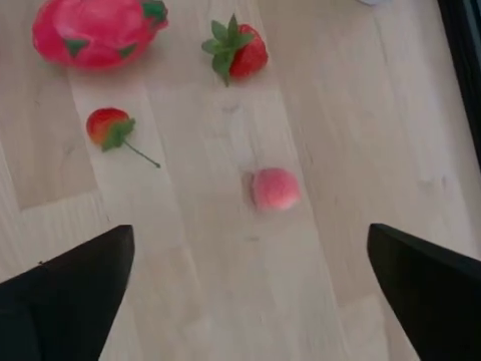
Suppose someone pokes the big pink fruit located at (98, 32) so it slides right in the picture; does it go away from the centre or toward the centre of the frame?
Answer:
toward the centre
Which side, right or left, should the arm veer to deliberately nudge the big pink fruit located at (98, 32)?
Answer:
left
